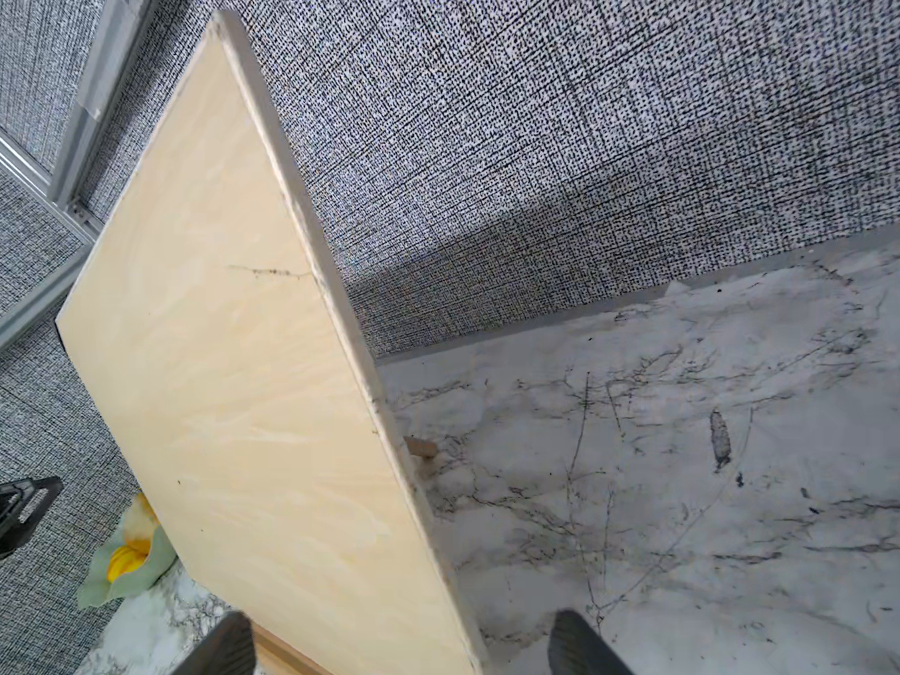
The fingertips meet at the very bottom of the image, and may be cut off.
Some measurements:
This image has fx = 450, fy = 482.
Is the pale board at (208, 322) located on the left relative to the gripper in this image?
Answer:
yes
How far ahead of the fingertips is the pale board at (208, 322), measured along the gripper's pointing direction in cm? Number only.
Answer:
13.4
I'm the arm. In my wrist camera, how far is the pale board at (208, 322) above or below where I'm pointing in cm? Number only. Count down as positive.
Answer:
-2.1
